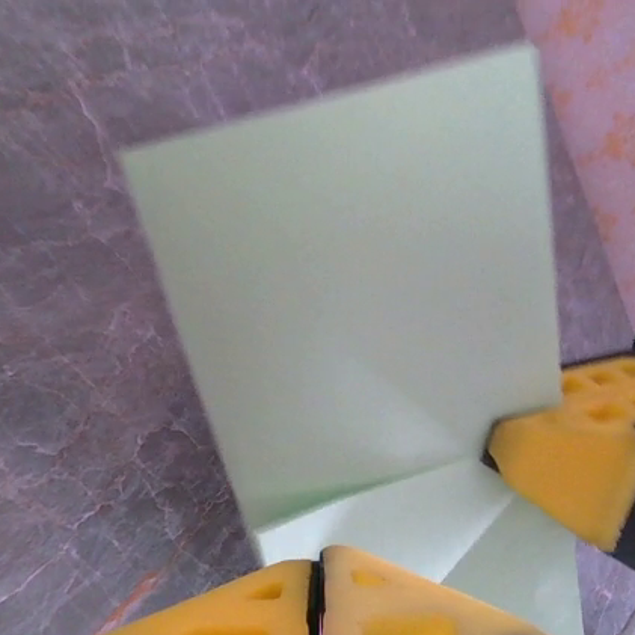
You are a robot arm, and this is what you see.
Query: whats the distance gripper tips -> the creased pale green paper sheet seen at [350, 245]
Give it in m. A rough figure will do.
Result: 0.07 m
